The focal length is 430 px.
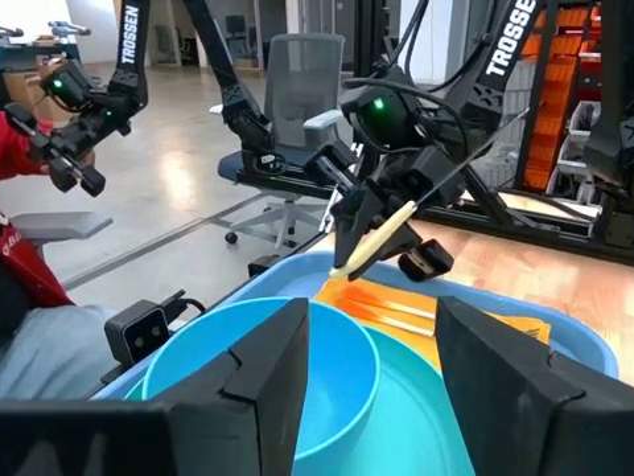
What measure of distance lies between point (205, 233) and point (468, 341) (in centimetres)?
259.3

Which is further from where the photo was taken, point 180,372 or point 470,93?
point 470,93

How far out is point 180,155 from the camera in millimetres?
4046

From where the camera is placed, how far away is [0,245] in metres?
0.696

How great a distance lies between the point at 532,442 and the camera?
63mm

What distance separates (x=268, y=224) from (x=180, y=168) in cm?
150.0

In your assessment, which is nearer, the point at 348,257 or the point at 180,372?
the point at 180,372

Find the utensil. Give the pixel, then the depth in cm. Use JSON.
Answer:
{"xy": [374, 241], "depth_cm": 41.4}

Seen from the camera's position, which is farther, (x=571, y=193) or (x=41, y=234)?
(x=571, y=193)

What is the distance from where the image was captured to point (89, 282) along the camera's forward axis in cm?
213.3

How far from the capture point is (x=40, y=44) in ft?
17.887

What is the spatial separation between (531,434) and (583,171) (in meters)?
2.153

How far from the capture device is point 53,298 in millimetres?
806

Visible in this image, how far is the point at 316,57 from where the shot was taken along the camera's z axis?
6.901ft

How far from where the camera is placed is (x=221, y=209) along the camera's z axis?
2.911 metres

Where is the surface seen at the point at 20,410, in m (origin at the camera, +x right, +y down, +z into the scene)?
(-0.024, 0.014, 0.036)

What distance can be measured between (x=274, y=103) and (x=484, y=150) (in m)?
1.927

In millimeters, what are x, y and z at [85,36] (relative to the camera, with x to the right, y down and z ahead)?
(-3083, -2680, 5738)
